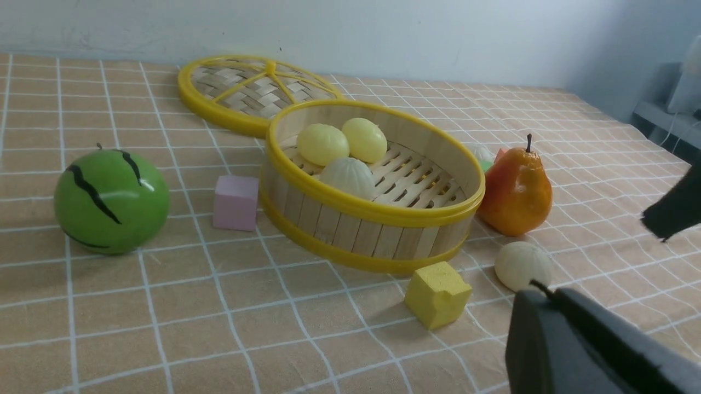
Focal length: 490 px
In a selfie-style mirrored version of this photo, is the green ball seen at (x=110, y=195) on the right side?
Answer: yes
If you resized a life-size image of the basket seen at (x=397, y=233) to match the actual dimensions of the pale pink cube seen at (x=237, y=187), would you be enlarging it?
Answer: no
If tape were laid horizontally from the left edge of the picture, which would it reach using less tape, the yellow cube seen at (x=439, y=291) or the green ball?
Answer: the green ball
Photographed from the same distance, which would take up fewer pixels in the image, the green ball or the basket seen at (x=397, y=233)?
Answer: the green ball
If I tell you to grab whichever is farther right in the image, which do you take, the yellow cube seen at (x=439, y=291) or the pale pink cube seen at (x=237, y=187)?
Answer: the yellow cube
